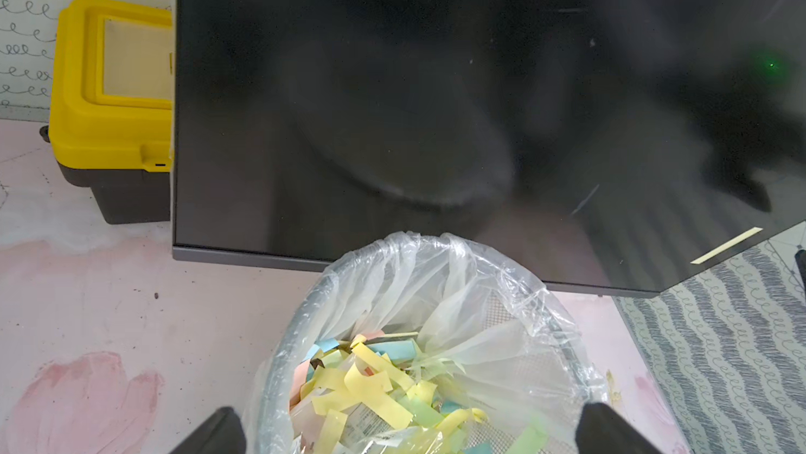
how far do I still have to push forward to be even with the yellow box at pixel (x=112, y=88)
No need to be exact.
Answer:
27 centimetres.
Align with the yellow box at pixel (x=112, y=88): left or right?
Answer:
Left.
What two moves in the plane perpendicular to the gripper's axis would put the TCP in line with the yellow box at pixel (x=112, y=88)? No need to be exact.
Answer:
Left: 26 centimetres and up: 4 centimetres.
